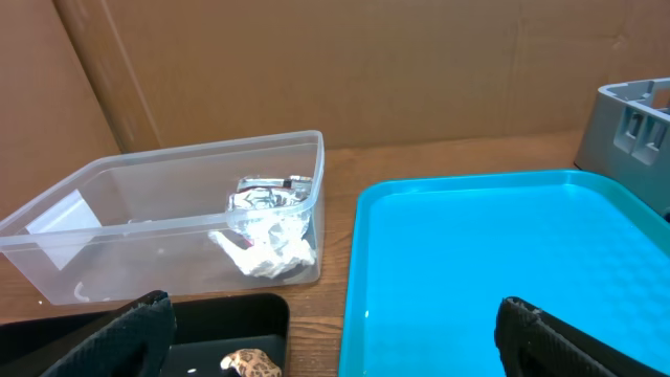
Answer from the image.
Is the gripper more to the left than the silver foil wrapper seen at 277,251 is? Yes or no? no
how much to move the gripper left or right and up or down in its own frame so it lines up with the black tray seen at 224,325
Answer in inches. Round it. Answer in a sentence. The alignment correction needed for the black tray seen at 224,325 in the gripper's own frame is 4 inches left and 6 inches down.
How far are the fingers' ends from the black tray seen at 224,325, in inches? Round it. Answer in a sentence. Measured at the fingertips, my distance to the black tray seen at 224,325 is 9 inches.
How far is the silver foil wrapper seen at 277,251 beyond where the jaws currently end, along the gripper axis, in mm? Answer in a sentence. Along where the gripper points, the separation between its tips and the silver foil wrapper seen at 277,251 is 181 millimetres.
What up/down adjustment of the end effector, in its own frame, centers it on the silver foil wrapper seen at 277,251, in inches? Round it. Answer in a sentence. The up/down move of the end effector in its own frame that lines it up with the silver foil wrapper seen at 277,251 is 4 inches down.
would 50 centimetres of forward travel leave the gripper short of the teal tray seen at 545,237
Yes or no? no
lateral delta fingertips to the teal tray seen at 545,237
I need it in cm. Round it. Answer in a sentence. Measured left/right from the fingertips, the teal tray seen at 545,237 sits 21 centimetres right.
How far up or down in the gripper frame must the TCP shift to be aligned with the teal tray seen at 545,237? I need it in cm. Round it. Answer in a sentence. For the arm to point straight at the teal tray seen at 545,237, its up/down shift in the gripper's own frame is 12 centimetres down.
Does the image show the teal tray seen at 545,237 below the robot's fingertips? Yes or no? No.
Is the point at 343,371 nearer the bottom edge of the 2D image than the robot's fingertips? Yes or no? Yes.
